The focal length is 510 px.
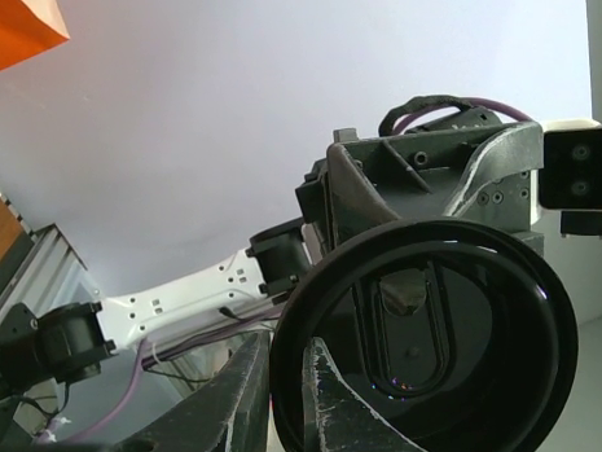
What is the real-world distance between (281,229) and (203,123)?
0.884 ft

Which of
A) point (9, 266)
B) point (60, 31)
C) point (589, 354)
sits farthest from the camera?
point (589, 354)

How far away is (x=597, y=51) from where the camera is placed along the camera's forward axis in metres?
2.455

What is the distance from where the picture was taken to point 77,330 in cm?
57.3

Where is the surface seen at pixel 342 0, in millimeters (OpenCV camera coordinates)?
(61, -328, 748)

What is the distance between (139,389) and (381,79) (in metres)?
0.669

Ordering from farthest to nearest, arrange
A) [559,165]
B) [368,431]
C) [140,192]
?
[140,192]
[559,165]
[368,431]

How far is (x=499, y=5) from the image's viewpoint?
780mm

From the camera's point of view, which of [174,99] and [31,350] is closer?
[31,350]

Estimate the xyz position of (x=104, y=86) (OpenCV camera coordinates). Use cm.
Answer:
(-29.0, -20.5, 75.8)

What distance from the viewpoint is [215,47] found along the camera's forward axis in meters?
0.755

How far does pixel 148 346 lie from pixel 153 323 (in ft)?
1.189

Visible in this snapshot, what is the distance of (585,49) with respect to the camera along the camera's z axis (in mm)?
831

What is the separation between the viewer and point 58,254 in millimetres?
839

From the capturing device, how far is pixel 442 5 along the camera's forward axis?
2.522 ft

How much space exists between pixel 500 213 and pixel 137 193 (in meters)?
0.697

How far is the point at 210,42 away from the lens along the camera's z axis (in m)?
0.751

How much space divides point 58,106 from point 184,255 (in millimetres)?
311

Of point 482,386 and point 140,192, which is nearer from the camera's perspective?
point 482,386

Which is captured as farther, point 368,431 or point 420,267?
point 420,267

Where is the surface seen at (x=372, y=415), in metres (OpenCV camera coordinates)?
(0.012, 0.031, 0.081)

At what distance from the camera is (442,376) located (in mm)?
159

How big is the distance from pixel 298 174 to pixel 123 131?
0.286 m
